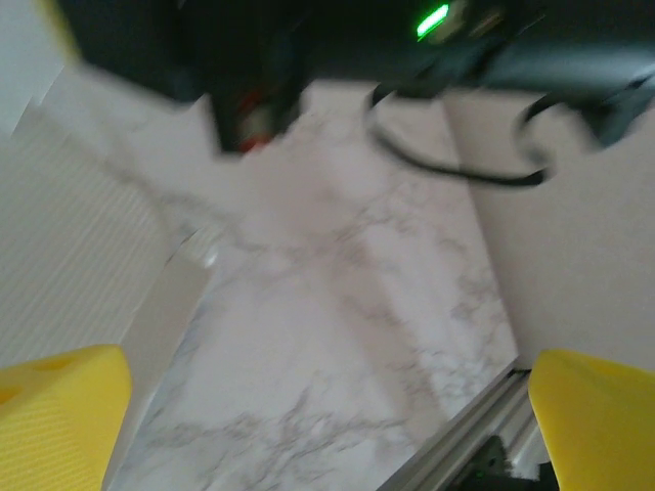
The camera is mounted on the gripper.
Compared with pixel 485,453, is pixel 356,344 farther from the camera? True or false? False
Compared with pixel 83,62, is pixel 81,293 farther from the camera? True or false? True
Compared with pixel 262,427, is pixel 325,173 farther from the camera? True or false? True
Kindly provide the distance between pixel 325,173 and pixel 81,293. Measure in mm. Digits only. 239
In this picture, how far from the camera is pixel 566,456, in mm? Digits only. 81
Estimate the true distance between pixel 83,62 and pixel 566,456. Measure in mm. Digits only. 166
